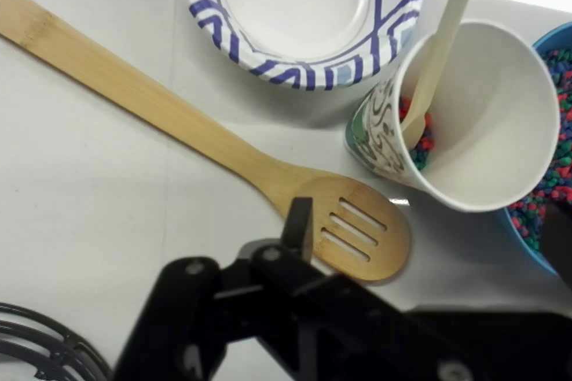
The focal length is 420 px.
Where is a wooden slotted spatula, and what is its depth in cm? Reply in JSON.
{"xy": [378, 234], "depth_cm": 29.3}
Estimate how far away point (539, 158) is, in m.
0.210
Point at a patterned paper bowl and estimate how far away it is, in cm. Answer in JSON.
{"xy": [311, 23], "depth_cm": 28.1}
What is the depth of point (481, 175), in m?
0.236
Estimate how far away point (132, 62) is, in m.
0.249
